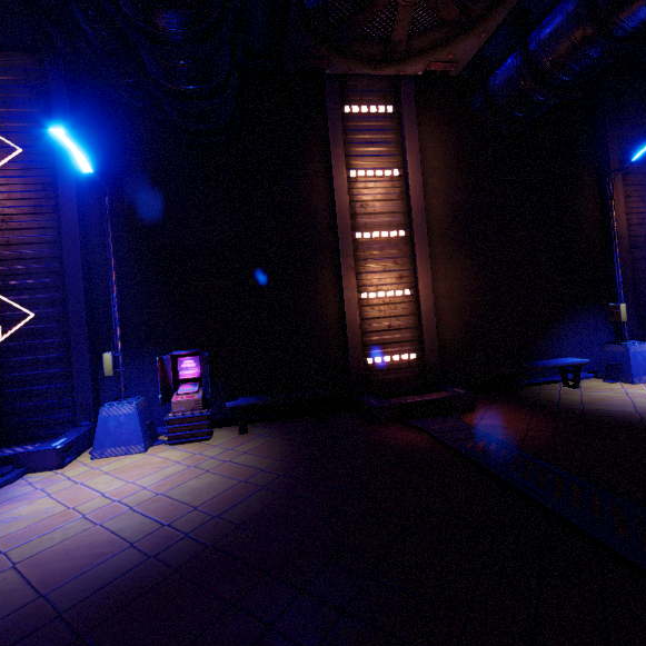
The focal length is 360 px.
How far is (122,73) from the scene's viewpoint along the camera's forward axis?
7509 millimetres

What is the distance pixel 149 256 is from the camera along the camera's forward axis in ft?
28.8

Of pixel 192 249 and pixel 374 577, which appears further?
pixel 192 249

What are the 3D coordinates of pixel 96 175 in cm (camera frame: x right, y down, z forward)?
(-461, -300, 695)

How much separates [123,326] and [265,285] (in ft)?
12.0

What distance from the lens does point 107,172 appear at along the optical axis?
28.2 ft

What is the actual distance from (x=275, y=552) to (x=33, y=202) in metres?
9.30

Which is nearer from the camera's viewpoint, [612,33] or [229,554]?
[229,554]

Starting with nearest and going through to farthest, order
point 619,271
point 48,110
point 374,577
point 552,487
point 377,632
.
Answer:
point 377,632
point 374,577
point 552,487
point 48,110
point 619,271

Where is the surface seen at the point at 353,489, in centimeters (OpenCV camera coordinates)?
(41, 236, 515)

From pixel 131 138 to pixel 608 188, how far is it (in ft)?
42.4

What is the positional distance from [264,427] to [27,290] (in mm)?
6432

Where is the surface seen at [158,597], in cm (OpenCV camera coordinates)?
(-155, 257, 337)

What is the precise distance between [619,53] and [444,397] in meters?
8.07

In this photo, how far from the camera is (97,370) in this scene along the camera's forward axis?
8.52m

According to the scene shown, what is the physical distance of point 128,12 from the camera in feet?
18.0

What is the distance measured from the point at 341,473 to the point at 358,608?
8.55 feet

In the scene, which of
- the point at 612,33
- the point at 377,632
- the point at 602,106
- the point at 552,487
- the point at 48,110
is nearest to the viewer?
the point at 377,632

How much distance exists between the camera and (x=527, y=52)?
822 cm

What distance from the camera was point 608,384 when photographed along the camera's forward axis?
9873 millimetres

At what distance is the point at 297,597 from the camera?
10.7ft

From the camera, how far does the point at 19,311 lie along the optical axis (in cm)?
808

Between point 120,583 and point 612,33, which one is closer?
point 120,583
